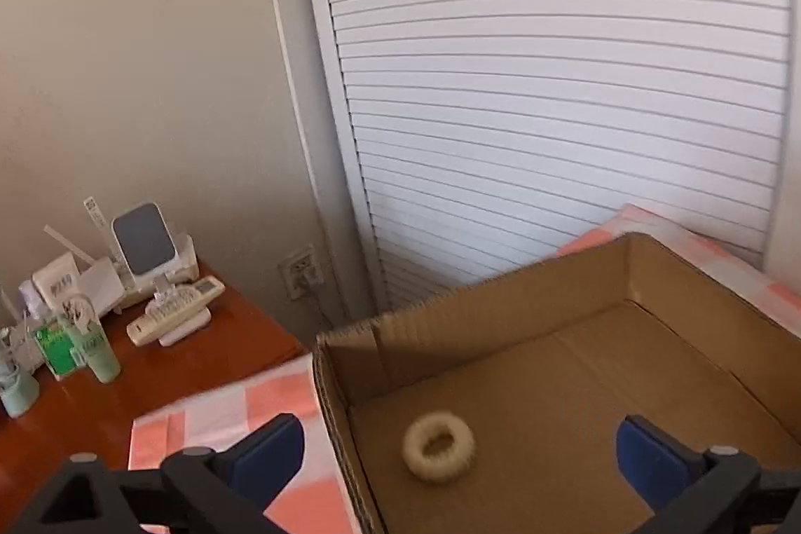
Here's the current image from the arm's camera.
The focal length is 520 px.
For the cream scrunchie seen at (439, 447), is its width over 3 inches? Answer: No
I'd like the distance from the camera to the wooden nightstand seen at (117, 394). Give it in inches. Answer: 19.1 inches
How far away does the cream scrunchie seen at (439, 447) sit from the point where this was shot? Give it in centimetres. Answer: 30.7 centimetres
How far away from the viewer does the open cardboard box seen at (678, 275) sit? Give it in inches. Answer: 13.8 inches
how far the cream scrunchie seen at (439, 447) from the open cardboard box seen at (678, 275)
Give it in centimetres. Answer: 20.3 centimetres
